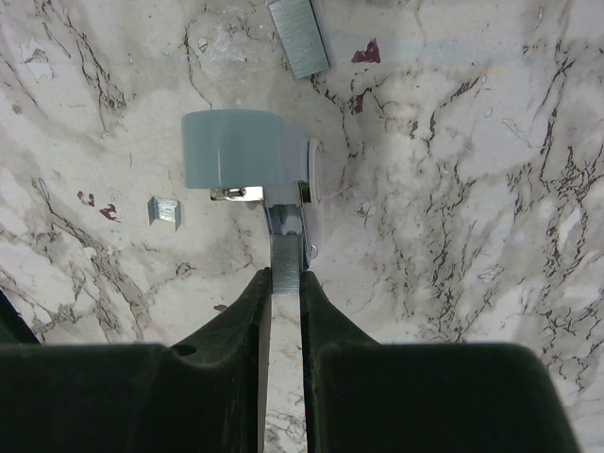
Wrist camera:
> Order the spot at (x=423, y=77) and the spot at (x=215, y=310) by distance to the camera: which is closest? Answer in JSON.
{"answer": "spot at (x=423, y=77)"}
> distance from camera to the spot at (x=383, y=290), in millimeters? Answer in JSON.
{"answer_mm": 188}
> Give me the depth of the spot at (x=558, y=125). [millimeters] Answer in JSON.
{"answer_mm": 129}
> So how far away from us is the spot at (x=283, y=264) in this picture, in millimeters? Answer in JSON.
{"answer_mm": 151}
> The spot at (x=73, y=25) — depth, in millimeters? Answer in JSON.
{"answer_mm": 127}
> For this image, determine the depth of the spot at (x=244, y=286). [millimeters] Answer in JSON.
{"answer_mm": 198}
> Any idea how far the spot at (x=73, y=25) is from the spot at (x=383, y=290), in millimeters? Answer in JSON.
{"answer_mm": 169}
